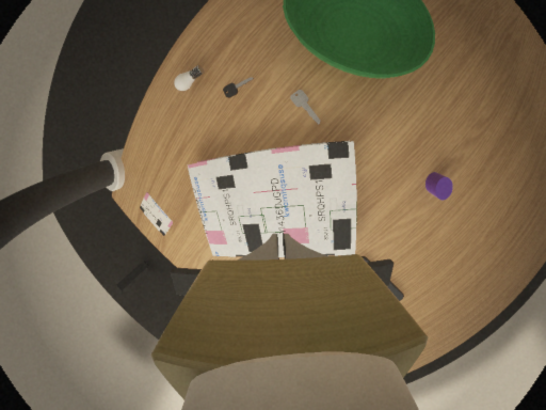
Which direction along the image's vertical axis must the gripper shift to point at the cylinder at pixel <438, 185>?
up
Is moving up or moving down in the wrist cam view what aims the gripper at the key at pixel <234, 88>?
up
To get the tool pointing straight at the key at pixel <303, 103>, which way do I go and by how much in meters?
0.033 meters right; 0.140 meters up
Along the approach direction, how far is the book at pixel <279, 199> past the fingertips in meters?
0.107 meters
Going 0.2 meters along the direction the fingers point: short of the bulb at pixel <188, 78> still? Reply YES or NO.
NO
